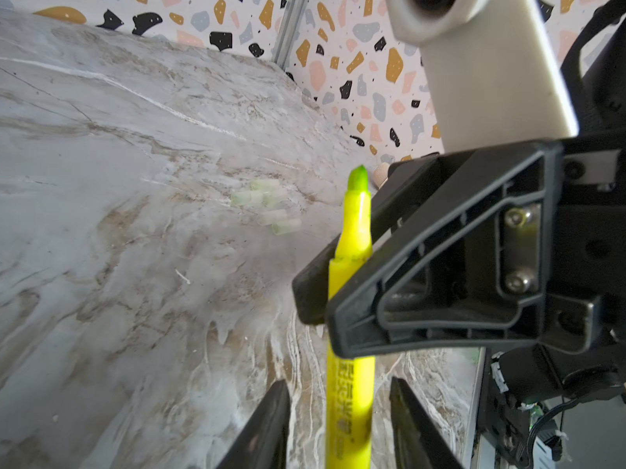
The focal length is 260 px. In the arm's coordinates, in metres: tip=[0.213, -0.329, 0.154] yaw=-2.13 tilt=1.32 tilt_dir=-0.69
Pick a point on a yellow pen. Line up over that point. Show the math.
Yellow pen: at (349, 243)
Going straight down, the gripper lands at: (340, 399)
Gap right in the picture ≈ -0.019 m (as if seen from straight overhead; perspective puts the point's pixel right of the landing spot)
Gap up in the picture ≈ 0.030 m
Picture right, in the arm's axes = (cos(yaw), sin(yaw)) = (cos(-2.13), sin(-2.13)) = (-0.531, -0.848)
Picture up, in the arm's axes = (-sin(yaw), cos(yaw)) = (0.848, -0.531)
Move = gap right * picture right + gap up * picture up = -0.019 * (-0.531, -0.848) + 0.030 * (0.848, -0.531) = (0.036, 0.000) m
Target = tip + move = (0.213, -0.329) + (0.036, 0.000) = (0.249, -0.329) m
Distance to move = sqrt(0.036^2 + 0.000^2) = 0.036 m
Lined up before the move (within 0.02 m)? 0.036 >= 0.02, so no
